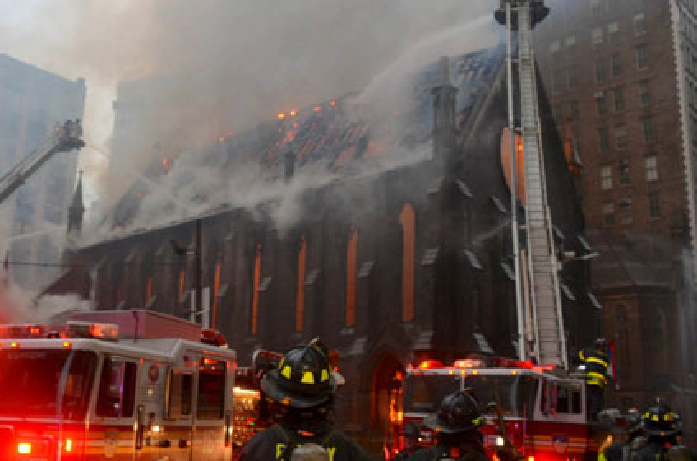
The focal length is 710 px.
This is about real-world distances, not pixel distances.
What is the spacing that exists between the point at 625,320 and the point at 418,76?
20011 millimetres

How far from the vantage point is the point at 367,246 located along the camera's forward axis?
102 feet

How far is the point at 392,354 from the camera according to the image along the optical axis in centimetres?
2859

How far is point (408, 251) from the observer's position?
1165 inches

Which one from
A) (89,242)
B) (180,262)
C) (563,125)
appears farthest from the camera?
(563,125)

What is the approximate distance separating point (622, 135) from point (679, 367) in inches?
732

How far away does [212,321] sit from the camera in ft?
116

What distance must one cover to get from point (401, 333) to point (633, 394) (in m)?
21.3

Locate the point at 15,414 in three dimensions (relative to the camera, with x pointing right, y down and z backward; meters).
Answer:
(-3.45, 1.90, -7.20)

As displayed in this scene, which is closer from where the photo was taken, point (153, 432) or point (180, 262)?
point (153, 432)

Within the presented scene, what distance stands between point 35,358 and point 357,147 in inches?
1076

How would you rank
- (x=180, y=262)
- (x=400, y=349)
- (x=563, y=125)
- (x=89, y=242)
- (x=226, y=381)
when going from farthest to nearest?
1. (x=563, y=125)
2. (x=89, y=242)
3. (x=180, y=262)
4. (x=400, y=349)
5. (x=226, y=381)

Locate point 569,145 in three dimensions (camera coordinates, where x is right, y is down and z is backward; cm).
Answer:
(1135, -435, -3745)

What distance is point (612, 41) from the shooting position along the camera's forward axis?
56.0m

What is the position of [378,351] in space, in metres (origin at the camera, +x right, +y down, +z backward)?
(1.21, 4.85, -28.73)

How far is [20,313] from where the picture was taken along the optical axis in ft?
123

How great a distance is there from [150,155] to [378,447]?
2440 centimetres

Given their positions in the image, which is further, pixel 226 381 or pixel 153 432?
pixel 226 381

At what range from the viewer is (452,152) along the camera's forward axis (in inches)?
1145

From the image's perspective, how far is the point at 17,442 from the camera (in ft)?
23.0

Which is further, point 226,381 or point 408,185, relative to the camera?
point 408,185

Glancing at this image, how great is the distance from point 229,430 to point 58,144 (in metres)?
25.0

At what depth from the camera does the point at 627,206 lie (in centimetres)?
5202
